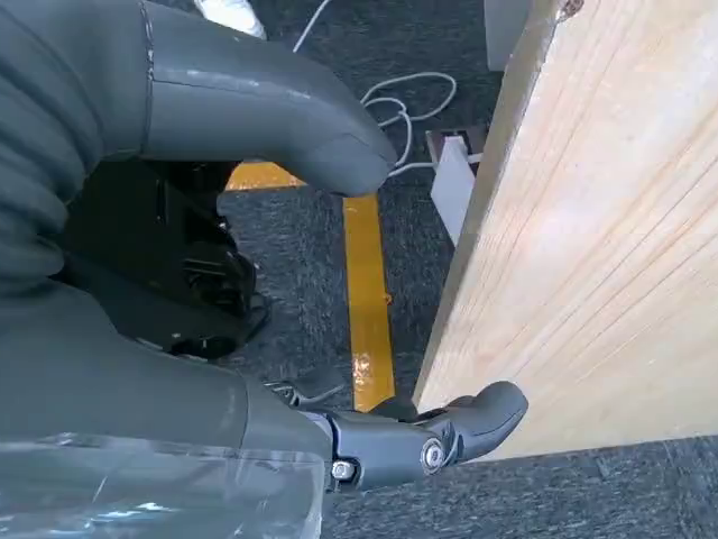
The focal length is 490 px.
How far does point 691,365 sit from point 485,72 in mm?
923

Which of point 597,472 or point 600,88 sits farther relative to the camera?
point 597,472

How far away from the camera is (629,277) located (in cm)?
18.7

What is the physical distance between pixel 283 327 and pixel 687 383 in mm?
562

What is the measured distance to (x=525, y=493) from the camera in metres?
0.652

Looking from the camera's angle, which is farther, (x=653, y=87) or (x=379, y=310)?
(x=379, y=310)

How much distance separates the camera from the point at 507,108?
0.116 meters

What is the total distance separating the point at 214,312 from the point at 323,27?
3.252 feet

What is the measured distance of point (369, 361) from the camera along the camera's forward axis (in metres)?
0.753

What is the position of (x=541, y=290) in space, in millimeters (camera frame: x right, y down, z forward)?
(74, 8, 191)

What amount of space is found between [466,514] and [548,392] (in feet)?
1.268

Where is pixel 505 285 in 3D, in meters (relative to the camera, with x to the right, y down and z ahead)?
(0.057, 0.006, 0.184)

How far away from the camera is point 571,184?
5.19 inches

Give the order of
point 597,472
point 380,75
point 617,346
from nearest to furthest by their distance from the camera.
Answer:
point 617,346 < point 597,472 < point 380,75

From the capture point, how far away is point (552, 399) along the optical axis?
0.361 metres

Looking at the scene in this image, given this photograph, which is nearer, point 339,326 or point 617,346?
point 617,346

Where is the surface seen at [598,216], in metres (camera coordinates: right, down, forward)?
(0.075, -0.017, 0.146)

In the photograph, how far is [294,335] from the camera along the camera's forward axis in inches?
30.38

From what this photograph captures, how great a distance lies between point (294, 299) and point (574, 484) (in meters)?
0.502

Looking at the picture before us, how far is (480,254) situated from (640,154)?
0.057m

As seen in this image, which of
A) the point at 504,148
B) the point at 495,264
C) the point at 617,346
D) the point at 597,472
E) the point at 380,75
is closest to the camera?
the point at 504,148

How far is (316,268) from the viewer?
83.0 centimetres

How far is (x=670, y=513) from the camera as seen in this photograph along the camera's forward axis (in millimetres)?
635
